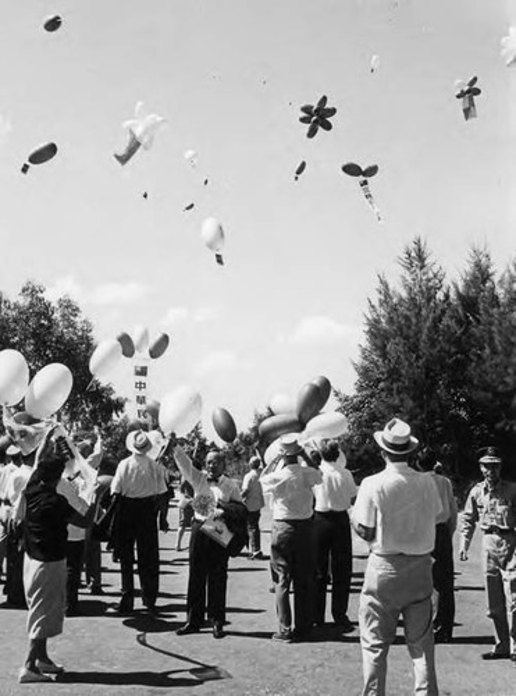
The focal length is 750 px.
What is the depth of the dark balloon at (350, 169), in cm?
1185.2
